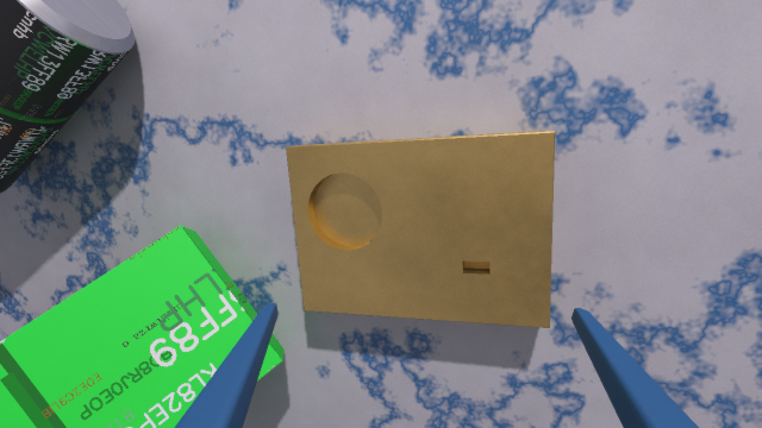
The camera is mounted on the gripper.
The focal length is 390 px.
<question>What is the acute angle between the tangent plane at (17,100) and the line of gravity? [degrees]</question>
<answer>34</answer>
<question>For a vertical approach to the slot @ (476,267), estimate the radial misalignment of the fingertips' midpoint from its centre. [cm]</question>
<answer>1.4</answer>
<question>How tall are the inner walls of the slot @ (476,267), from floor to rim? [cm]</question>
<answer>0.6</answer>
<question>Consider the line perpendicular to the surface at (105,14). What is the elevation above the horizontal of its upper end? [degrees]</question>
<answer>0</answer>
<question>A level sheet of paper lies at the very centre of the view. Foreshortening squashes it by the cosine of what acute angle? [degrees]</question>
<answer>20</answer>
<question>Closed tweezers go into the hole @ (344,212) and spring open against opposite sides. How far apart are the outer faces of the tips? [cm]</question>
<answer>3.4</answer>
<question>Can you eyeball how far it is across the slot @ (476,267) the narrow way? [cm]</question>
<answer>0.5</answer>
